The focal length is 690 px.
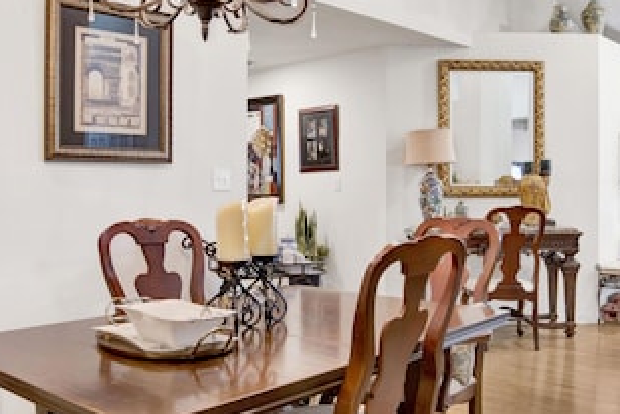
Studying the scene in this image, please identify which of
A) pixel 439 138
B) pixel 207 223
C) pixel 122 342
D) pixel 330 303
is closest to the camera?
pixel 122 342

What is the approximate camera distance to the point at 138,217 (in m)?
3.28

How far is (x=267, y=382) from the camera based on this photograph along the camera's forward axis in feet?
4.59

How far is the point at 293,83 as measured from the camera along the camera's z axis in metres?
6.16

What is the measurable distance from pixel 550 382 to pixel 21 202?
2944 millimetres

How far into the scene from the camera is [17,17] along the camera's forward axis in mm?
2832

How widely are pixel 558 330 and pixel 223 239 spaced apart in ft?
13.9

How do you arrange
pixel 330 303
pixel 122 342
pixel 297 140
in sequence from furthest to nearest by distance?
pixel 297 140, pixel 330 303, pixel 122 342

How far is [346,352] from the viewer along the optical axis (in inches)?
65.1

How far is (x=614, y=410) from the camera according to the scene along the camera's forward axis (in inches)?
134

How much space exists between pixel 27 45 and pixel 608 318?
15.9ft

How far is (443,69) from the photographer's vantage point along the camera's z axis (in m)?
5.51

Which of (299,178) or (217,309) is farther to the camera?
(299,178)

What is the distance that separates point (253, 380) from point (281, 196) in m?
4.84

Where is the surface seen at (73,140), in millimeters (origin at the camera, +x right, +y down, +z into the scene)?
(-1034, -292, 3000)

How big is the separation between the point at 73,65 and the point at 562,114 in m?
4.12

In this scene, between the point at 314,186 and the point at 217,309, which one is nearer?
the point at 217,309

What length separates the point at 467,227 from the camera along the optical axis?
8.63 ft

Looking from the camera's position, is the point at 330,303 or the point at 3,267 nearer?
the point at 330,303

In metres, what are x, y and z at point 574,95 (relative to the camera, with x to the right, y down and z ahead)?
(2.17, -0.91, 5.66)

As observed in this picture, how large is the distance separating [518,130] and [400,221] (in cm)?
125

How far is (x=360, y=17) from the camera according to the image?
445 cm

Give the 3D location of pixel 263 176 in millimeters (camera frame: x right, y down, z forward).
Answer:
(-431, -281, 6363)
